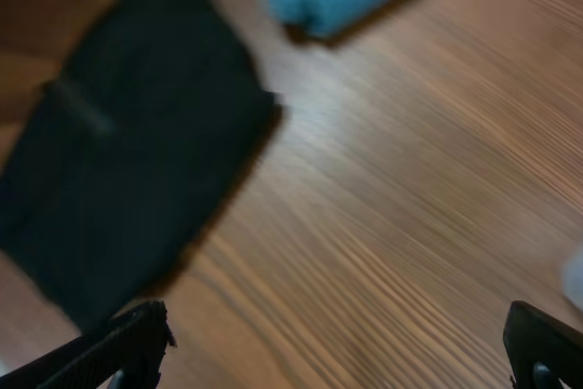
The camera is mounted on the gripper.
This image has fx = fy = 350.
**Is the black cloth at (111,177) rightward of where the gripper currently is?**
No

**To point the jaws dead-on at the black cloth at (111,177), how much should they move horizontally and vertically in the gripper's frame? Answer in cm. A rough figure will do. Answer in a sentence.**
The in-plane displacement from the gripper axis to the black cloth at (111,177) amounts to 17 cm left and 3 cm down.

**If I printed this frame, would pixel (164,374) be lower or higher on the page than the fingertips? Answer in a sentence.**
In the frame, pixel (164,374) appears lower than the fingertips.

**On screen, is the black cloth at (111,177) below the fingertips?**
No.

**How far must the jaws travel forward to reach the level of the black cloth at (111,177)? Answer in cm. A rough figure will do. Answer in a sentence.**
The forward distance from the fingertips along the tool axis to the black cloth at (111,177) is 17 cm.

